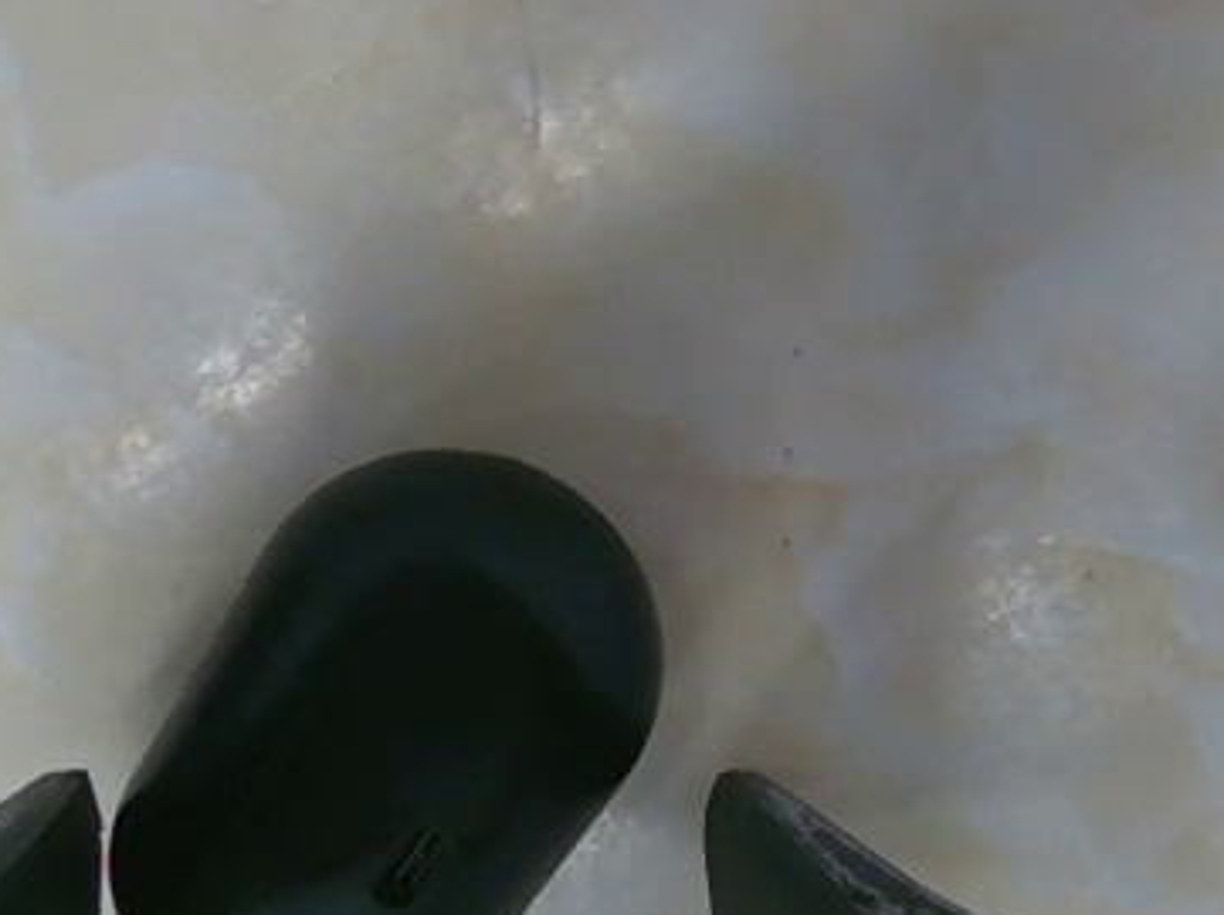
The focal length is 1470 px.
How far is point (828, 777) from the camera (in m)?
0.149
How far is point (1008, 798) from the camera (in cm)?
14.6
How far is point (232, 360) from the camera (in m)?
0.144
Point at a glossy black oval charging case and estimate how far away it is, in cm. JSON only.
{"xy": [395, 754], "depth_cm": 13.0}
